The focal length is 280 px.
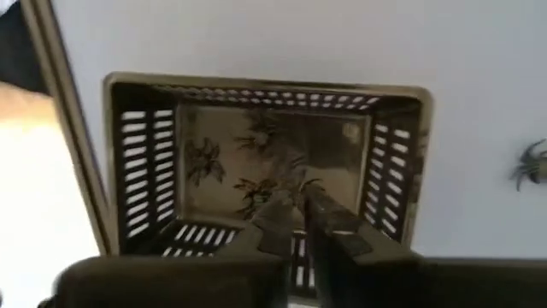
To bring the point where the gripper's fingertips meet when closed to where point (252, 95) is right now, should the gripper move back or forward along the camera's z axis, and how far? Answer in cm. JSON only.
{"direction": "forward", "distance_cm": 3.3}

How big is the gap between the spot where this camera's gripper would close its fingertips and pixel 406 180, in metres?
0.059

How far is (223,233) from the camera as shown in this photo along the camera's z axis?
0.188 meters

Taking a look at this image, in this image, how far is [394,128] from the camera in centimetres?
14.4

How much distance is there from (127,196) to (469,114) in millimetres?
202

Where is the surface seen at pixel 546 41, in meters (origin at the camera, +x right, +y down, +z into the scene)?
(0.149, -0.060, 0.150)

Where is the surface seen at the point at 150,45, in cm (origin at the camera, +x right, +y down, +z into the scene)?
(-8.0, -7.1, 18.3)

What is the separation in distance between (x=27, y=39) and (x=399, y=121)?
0.854 ft

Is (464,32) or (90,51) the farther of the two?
(90,51)

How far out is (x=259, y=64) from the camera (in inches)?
6.88

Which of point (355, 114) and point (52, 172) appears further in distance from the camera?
point (52, 172)

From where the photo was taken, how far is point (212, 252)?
172 mm

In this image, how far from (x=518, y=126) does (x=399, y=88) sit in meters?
0.100

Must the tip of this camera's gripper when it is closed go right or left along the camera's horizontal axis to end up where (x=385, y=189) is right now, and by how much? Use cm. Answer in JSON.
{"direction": "right", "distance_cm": 5.2}

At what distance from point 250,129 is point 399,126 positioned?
8.9cm

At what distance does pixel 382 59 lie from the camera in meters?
0.164

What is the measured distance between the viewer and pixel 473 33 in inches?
6.07

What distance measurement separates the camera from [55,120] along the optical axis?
216 millimetres

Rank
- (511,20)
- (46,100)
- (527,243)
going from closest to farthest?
(511,20)
(527,243)
(46,100)

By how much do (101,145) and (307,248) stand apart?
16.5cm

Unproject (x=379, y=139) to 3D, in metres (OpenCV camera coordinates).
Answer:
(0.062, -0.008, 0.160)

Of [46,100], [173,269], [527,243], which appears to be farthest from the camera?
[46,100]

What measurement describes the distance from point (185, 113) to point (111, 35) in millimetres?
73

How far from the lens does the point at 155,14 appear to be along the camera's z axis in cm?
17.9

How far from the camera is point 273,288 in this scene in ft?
0.144

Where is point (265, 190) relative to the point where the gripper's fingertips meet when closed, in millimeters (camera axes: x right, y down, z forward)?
(-15, 7, 80)

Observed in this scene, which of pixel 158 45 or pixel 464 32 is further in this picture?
pixel 158 45
